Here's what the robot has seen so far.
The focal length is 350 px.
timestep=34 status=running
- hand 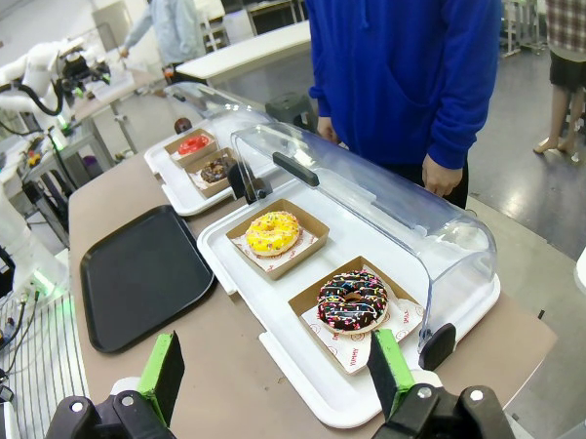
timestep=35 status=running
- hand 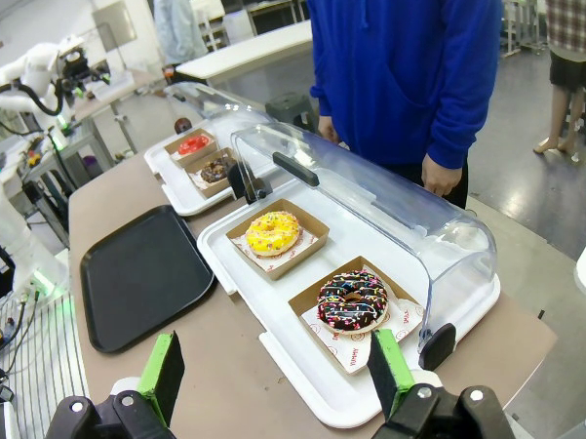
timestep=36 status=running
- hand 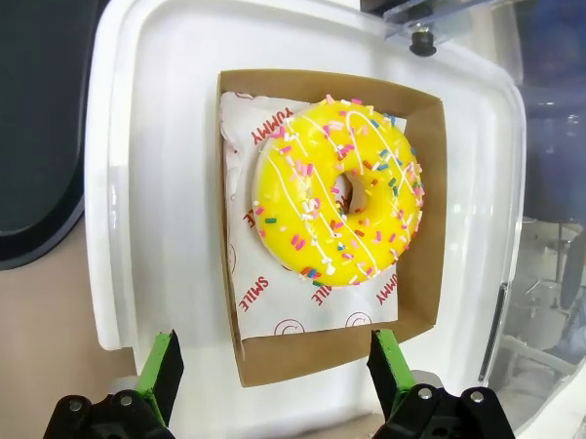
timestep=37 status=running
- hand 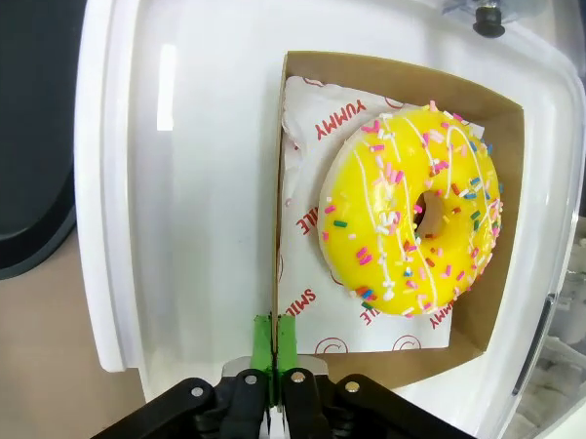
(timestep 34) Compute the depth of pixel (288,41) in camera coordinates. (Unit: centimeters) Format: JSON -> {"estimate_cm": 200.6}
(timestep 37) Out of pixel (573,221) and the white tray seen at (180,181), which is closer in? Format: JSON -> {"estimate": "white tray seen at (180,181)"}
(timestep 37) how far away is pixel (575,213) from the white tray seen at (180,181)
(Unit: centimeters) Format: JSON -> {"estimate_cm": 26.8}
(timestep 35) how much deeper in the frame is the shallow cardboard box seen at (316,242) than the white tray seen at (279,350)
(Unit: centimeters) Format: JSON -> {"estimate_cm": 12.4}
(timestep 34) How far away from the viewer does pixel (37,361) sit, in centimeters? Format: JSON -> {"estimate_cm": 69.4}
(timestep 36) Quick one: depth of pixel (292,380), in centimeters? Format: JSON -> {"estimate_cm": 20.2}
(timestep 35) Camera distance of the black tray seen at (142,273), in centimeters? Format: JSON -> {"estimate_cm": 64.4}
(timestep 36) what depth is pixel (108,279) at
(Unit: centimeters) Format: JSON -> {"estimate_cm": 13.3}
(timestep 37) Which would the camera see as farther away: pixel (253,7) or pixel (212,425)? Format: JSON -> {"estimate": "pixel (253,7)"}
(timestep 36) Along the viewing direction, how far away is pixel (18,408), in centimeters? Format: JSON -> {"estimate_cm": 13.7}
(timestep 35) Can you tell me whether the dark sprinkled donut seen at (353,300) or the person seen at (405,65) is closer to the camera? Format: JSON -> {"estimate": "dark sprinkled donut"}
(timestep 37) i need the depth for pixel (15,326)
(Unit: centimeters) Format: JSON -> {"estimate_cm": 12.6}
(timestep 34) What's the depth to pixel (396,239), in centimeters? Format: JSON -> {"estimate_cm": 32.1}
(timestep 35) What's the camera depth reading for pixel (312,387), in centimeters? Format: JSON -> {"estimate_cm": 37.8}
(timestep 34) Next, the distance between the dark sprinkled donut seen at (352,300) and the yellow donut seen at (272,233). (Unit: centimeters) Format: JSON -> {"estimate_cm": 19.7}
